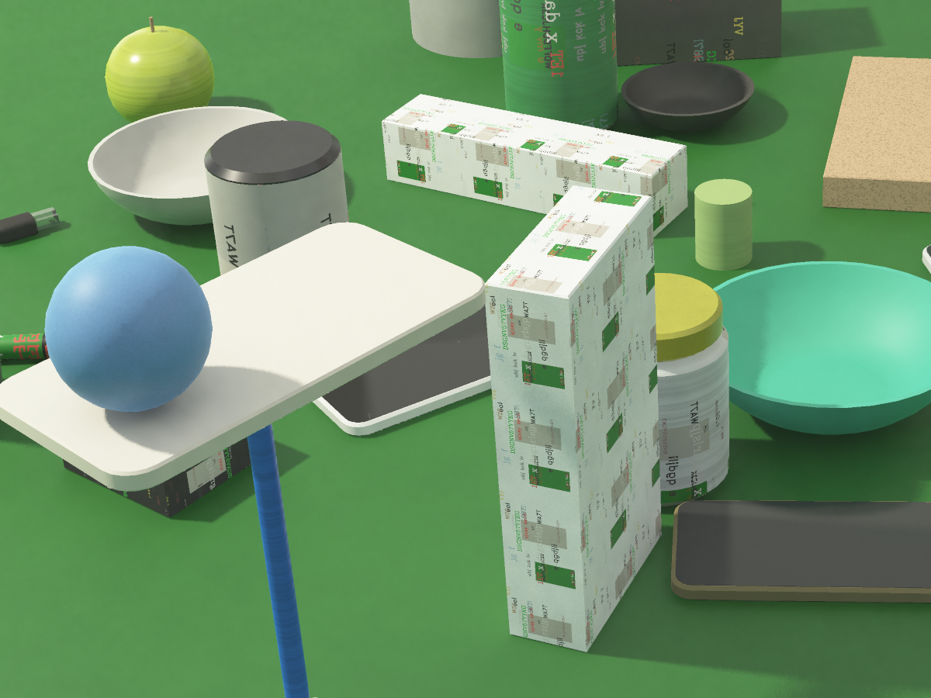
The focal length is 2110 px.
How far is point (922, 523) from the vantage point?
3.189 ft

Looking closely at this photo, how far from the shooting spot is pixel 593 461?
88.7 cm

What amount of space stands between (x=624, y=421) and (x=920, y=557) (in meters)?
0.15

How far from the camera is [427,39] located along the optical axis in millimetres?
1516

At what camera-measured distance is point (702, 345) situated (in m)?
0.97

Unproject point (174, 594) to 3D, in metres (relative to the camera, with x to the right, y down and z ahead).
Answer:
(-0.135, 0.114, 0.979)

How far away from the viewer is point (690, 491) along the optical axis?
1003 mm

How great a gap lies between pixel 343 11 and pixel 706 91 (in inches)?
12.96

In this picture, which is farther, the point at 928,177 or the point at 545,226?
the point at 928,177

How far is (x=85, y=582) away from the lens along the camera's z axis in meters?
0.99

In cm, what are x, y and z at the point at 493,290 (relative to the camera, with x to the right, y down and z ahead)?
(1.1, -2.3, 84.4)

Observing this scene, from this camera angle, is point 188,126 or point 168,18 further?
point 168,18

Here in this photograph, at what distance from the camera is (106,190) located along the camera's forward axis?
1.28m

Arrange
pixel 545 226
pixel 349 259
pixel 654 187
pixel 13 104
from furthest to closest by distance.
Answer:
pixel 13 104 > pixel 654 187 > pixel 545 226 > pixel 349 259

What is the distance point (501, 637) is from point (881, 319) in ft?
1.01

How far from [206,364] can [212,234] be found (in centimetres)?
54.6

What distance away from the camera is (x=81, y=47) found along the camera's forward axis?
61.82 inches
